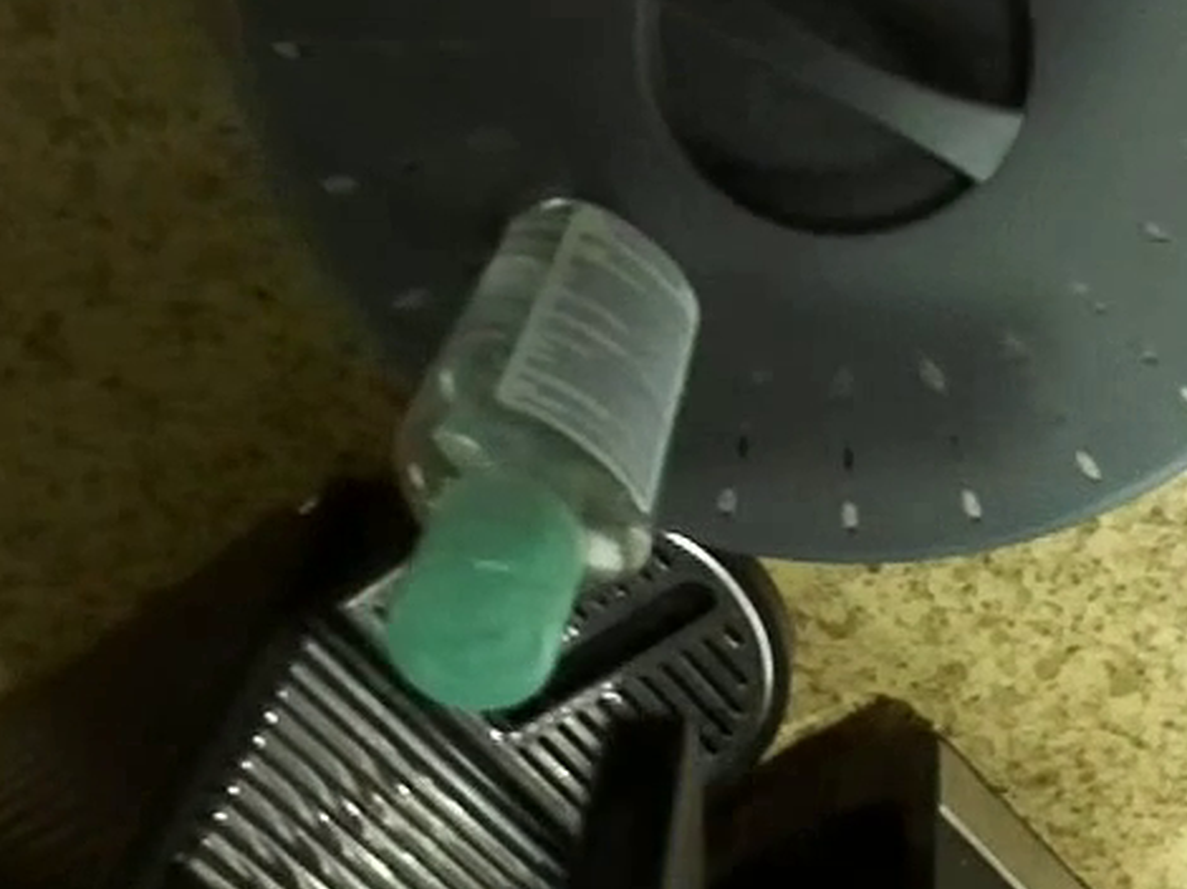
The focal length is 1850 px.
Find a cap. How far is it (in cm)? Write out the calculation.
Location: (478, 612)
Edge pixels: (442, 704), (535, 483)
Size in pixels = √((535 − 442)² + (704 − 483)²) = 240 px
Physical size ≈ 3.4 cm
Distance from the camera = focal length × physical size ÷ size in pixels = 1850 × 3.4 ÷ 240 = 26.2 cm
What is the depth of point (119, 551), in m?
0.48
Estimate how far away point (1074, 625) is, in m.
0.48
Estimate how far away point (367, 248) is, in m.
0.34
